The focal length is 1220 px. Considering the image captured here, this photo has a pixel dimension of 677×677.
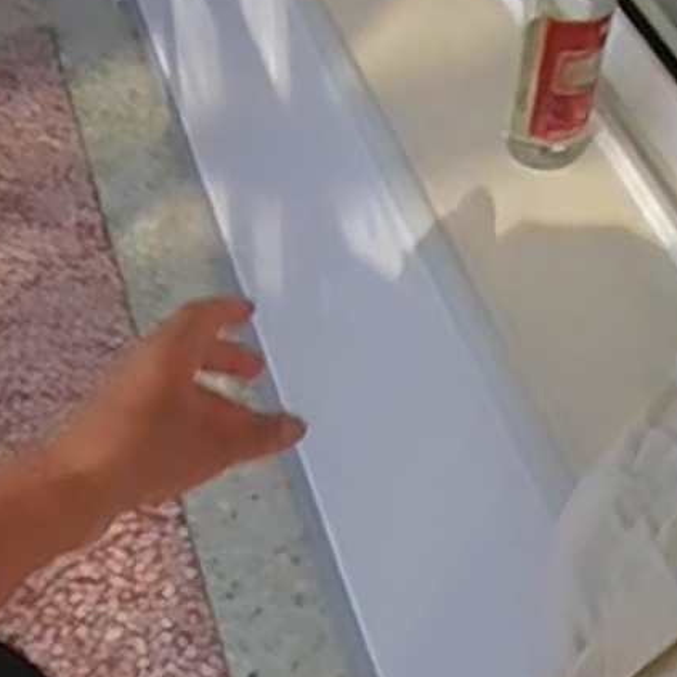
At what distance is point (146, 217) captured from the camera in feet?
6.851

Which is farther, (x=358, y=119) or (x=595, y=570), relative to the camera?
(x=358, y=119)

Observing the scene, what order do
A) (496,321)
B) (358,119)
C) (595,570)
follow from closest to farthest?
(595,570), (496,321), (358,119)

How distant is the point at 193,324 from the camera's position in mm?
551

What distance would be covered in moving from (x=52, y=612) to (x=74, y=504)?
3.975 ft

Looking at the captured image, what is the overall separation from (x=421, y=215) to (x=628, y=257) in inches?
6.18

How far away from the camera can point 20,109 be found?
7.489 ft

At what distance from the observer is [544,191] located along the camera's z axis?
0.958 meters

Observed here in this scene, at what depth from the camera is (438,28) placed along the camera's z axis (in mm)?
1096

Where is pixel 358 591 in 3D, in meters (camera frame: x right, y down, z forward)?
(0.025, 0.325, 1.566)

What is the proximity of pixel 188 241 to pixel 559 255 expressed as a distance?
117.9cm

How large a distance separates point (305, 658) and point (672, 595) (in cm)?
98.2

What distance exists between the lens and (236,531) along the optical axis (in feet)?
5.529

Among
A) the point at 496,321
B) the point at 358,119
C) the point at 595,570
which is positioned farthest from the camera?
the point at 358,119

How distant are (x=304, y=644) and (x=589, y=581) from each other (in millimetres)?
940

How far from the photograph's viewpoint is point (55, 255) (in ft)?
6.701

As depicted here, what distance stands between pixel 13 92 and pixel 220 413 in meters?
1.946

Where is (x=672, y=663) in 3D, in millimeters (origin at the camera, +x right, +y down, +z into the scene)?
(184, 179, 675)

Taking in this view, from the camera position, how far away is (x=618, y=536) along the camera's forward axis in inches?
27.93

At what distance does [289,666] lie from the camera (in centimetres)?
156.8

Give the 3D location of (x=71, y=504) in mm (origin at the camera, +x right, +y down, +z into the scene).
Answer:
(-101, 63, 457)

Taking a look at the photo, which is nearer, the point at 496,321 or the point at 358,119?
the point at 496,321

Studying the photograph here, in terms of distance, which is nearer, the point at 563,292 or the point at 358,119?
the point at 563,292
